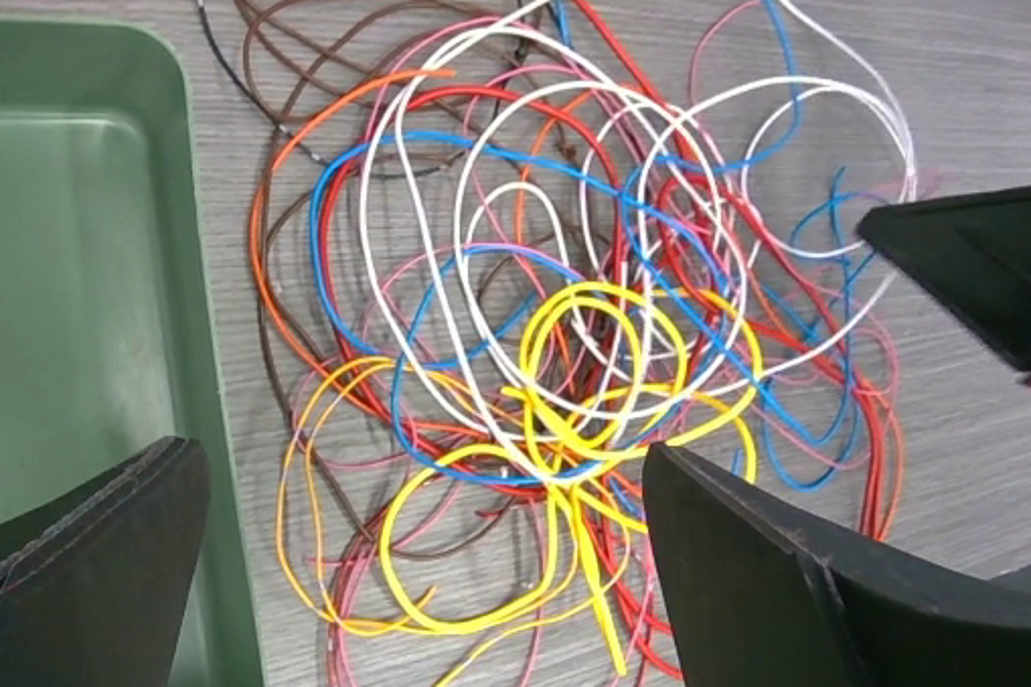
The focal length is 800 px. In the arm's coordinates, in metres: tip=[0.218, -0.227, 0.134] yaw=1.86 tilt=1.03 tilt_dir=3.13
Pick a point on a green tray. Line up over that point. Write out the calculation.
Green tray: at (55, 181)
Going straight down, the gripper lands at: (263, 451)
Error right in the image ≈ -0.063 m
Error up in the image ≈ 0.079 m
Image right, in the arm's axes = (cos(yaw), sin(yaw)) = (cos(1.86), sin(1.86)) = (-0.285, 0.958)
Image up, in the arm's axes = (-sin(yaw), cos(yaw)) = (-0.958, -0.285)
Move = error right * image right + error up * image up = -0.063 * (-0.285, 0.958) + 0.079 * (-0.958, -0.285) = (-0.058, -0.083) m
Target = tip + move = (0.218, -0.227) + (-0.058, -0.083) = (0.160, -0.310) m
Distance to move = sqrt((-0.058)^2 + (-0.083)^2) = 0.101 m
Lined up before the move (within 0.02 m)? 0.101 >= 0.02, so no
